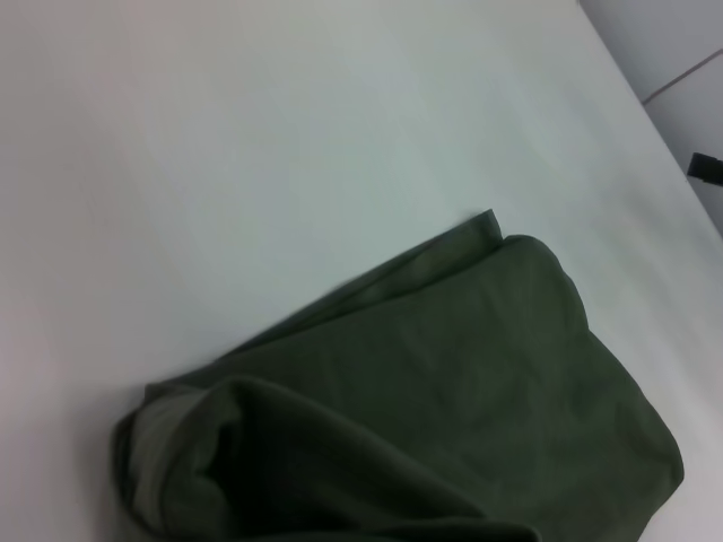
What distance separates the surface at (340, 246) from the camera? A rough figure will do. The surface at (340, 246) sits about 16 inches away.
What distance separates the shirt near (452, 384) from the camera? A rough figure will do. The shirt near (452, 384) sits about 15 inches away.
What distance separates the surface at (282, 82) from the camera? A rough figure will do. The surface at (282, 82) sits about 17 inches away.
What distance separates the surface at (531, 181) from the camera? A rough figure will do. The surface at (531, 181) sits about 23 inches away.
